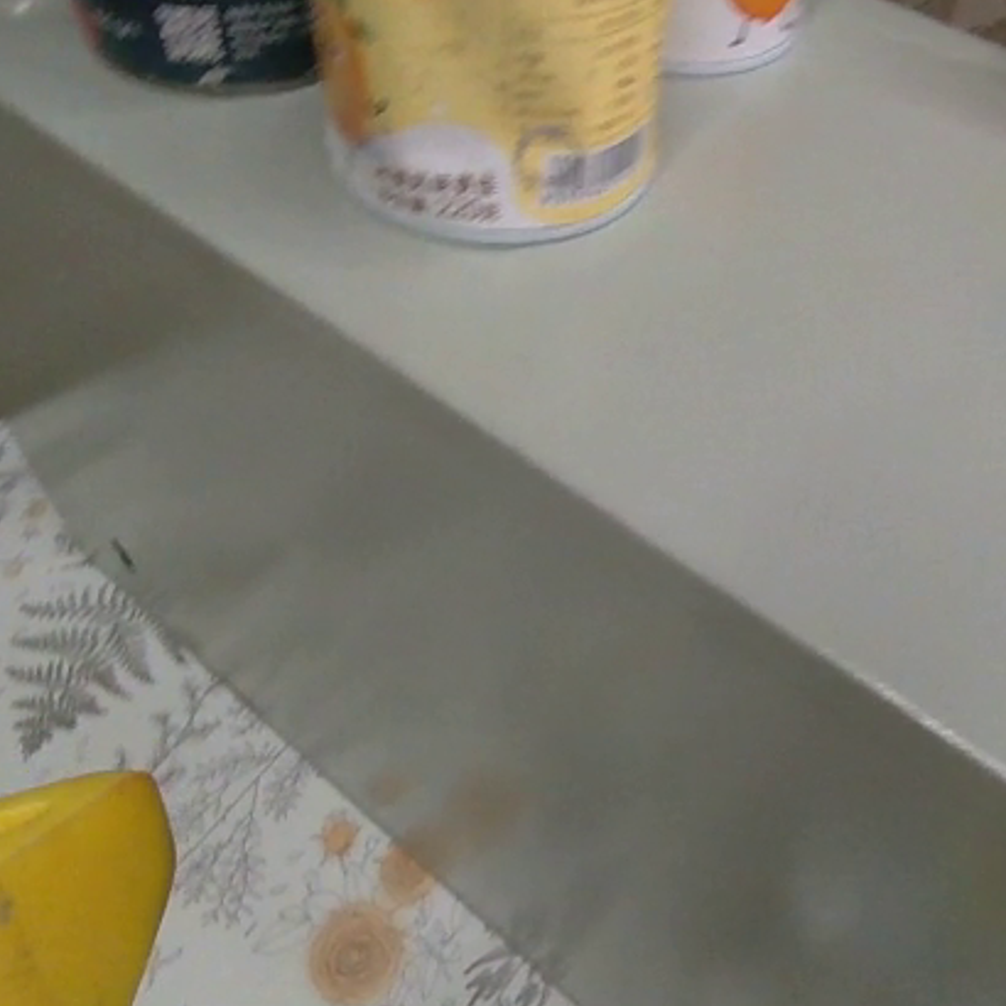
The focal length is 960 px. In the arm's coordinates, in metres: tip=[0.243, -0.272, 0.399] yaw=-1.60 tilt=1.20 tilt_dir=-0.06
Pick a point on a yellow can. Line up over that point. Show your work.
Yellow can: at (496, 55)
Spot straight below the gripper: (622, 915)
Offset right in the image: about -0.026 m
Offset up in the image: about 0.135 m
Image right, in the arm's axes = (cos(yaw), sin(yaw)) = (cos(-1.60), sin(-1.60)) = (-0.029, -1.000)
Image up, in the arm's axes = (-sin(yaw), cos(yaw)) = (1.000, -0.029)
Move = offset right * image right + offset up * image up = -0.026 * (-0.029, -1.000) + 0.135 * (1.000, -0.029) = (0.136, 0.022) m
Goal = tip + move = (0.243, -0.272) + (0.136, 0.022) = (0.379, -0.250) m
Distance to move = sqrt(0.136^2 + 0.022^2) = 0.138 m
Lined up already (within 0.02 m)? 0.138 >= 0.02, so no
